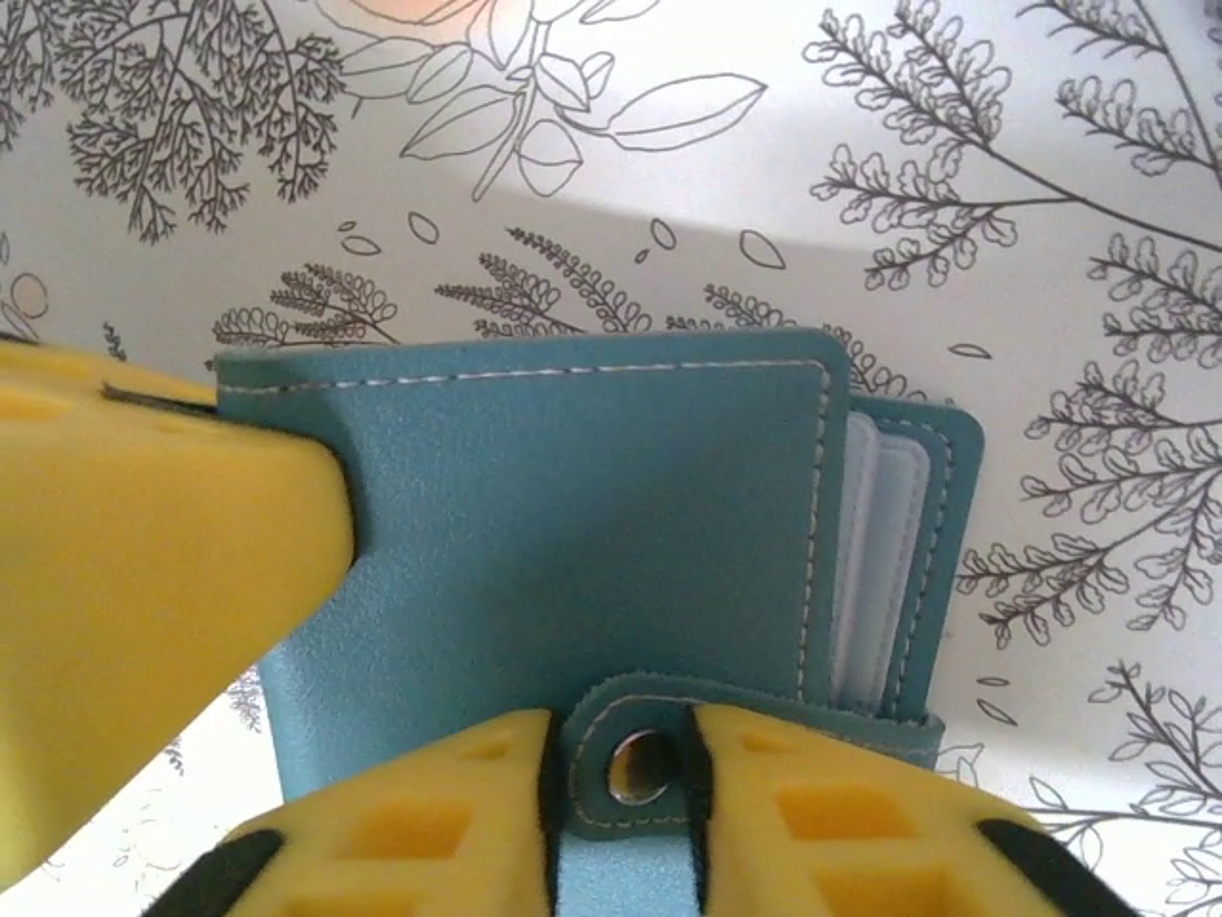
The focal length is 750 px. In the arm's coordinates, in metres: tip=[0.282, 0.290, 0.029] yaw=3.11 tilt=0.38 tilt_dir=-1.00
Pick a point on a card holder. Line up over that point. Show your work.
Card holder: at (573, 507)
Where the gripper would land: (626, 742)
Error right in the picture ≈ -0.005 m
Error up in the picture ≈ 0.031 m
Picture right, in the arm's axes = (cos(yaw), sin(yaw)) = (cos(3.11), sin(3.11)) = (-1.000, 0.032)
Picture up, in the arm's axes = (-sin(yaw), cos(yaw)) = (-0.032, -1.000)
Move = error right × picture right + error up × picture up = -0.005 × (-1.000, 0.032) + 0.031 × (-0.032, -1.000) = (0.004, -0.031) m
New position = tip + move = (0.282, 0.290) + (0.004, -0.031) = (0.286, 0.259) m
Distance to move = √(0.004² + (-0.031)²) = 0.031 m
Lined up before moving (within 0.02 m)? 0.031 ≥ 0.02, so no
